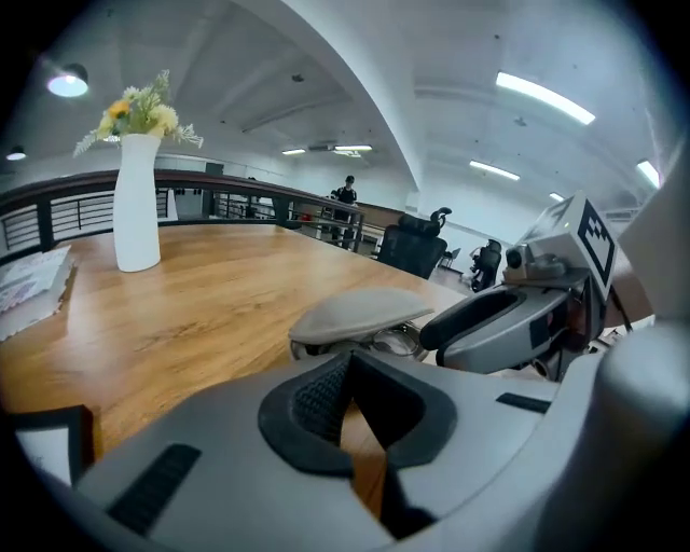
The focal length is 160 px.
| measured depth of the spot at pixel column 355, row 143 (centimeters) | 435 |
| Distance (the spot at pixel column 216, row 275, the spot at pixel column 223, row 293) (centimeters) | 7 |
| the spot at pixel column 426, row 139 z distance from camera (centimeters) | 332 |
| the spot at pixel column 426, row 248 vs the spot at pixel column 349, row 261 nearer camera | spot at pixel column 349, row 261 |
